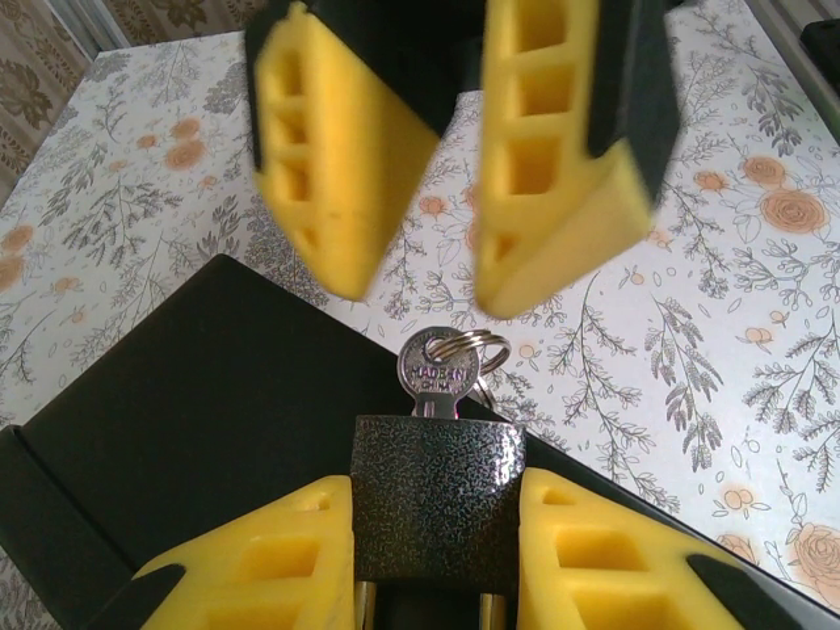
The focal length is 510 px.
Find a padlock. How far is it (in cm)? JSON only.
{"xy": [436, 474], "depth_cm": 8.7}
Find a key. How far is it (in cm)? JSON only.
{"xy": [440, 369], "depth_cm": 10.2}
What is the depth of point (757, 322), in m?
0.303
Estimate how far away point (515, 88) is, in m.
0.089
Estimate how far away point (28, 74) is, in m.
0.547
